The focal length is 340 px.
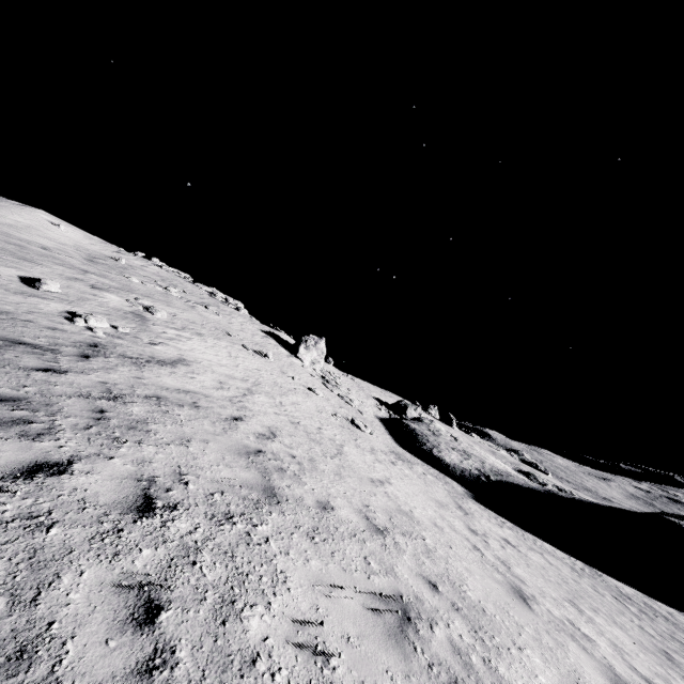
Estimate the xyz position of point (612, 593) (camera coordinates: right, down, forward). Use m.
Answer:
(10.53, 9.78, 13.29)

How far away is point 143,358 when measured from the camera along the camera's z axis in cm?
1112

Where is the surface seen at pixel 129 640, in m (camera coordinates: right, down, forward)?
(-1.37, 1.92, 2.20)

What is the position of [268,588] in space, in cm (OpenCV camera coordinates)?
(-70, 237, 329)

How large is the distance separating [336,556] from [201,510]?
186cm

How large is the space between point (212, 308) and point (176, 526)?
3071cm

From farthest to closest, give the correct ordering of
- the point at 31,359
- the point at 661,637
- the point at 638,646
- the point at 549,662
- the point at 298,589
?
the point at 661,637
the point at 638,646
the point at 31,359
the point at 549,662
the point at 298,589

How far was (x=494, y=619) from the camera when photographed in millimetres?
4945

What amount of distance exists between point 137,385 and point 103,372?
78 centimetres

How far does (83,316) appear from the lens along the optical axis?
1180cm

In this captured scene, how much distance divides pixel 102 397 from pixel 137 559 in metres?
4.44

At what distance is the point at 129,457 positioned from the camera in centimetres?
444

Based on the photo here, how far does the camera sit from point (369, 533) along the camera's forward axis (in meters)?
5.84

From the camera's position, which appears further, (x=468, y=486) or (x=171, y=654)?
(x=468, y=486)

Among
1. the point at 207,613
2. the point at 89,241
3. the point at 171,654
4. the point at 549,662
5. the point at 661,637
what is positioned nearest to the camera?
the point at 171,654

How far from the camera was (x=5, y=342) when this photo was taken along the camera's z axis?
725 cm

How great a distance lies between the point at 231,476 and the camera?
17.7ft

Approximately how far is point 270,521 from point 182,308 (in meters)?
23.8

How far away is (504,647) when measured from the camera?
433cm

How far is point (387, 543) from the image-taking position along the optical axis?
19.1 feet

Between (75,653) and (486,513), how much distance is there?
18248 mm

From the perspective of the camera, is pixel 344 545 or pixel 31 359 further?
pixel 31 359

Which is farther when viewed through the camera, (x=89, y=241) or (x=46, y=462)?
(x=89, y=241)
